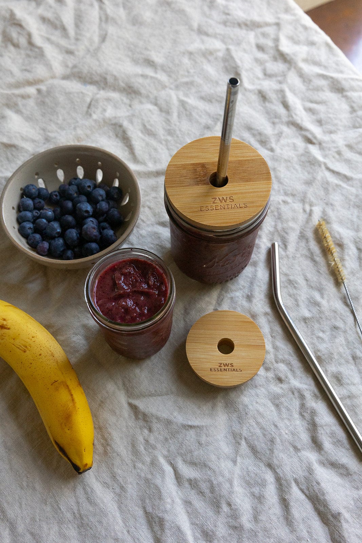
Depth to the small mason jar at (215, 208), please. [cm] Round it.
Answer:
51 cm
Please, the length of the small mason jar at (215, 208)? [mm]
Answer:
123 mm
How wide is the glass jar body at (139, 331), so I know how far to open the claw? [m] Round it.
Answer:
0.07 m
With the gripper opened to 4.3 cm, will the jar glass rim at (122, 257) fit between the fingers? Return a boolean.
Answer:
false
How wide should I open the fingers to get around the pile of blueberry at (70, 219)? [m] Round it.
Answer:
0.10 m
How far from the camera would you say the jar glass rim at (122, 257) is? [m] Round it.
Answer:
0.54 m
